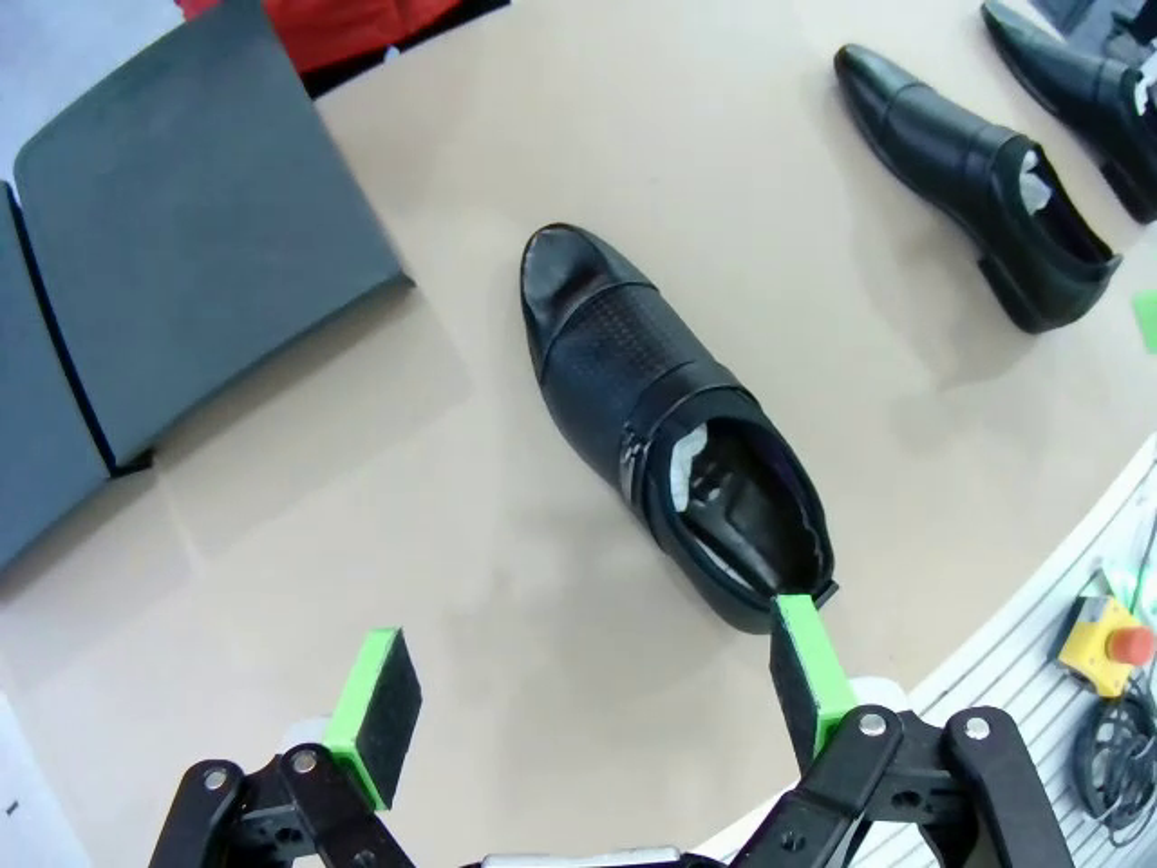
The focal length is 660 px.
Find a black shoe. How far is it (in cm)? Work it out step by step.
Location: (640, 398)
Edge pixels: (607, 480), (730, 373)
Size in pixels = √((730 − 607)² + (480 − 373)²) = 163 px
Actual size ≈ 8.5 cm
Depth = focal length × actual size ÷ size in pixels = 660 × 8.5 ÷ 163 = 34.4 cm
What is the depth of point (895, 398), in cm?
40.7
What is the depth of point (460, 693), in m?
0.370
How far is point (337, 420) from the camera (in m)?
0.396
